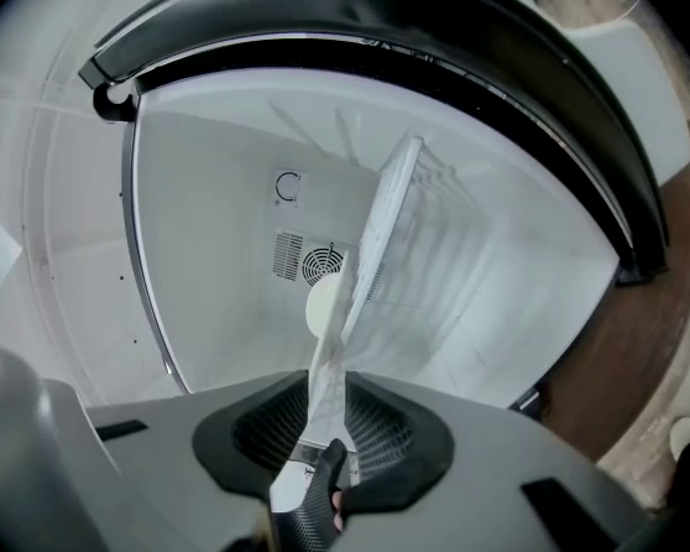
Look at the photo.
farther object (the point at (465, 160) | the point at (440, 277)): The point at (440, 277)
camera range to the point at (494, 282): 24 centimetres
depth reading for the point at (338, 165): 25 centimetres
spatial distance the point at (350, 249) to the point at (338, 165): 13 centimetres
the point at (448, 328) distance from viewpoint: 31 centimetres
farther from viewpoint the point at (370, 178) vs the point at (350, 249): The point at (350, 249)
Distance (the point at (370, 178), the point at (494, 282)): 24 centimetres
